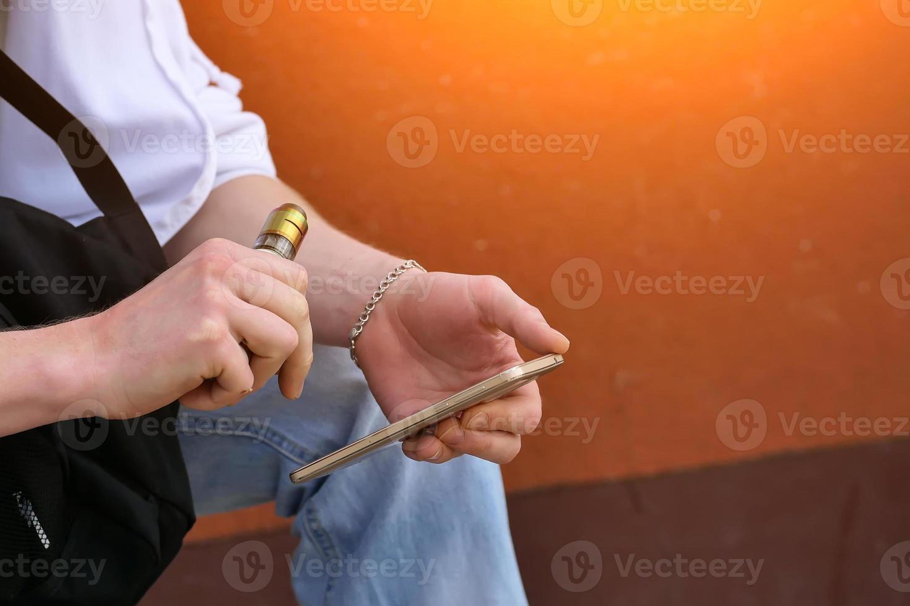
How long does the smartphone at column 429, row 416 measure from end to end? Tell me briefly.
Somewhere around 13.8 cm.
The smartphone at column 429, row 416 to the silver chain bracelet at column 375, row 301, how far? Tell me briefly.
Around 11.8 cm.
